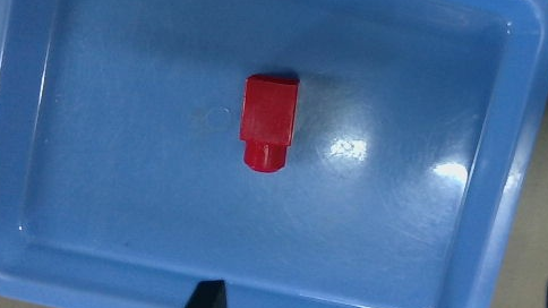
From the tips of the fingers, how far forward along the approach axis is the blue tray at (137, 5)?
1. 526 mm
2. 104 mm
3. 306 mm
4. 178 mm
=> 4
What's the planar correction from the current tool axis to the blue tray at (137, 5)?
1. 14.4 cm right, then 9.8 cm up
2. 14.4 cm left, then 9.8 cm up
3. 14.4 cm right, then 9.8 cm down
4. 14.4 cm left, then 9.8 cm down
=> 2
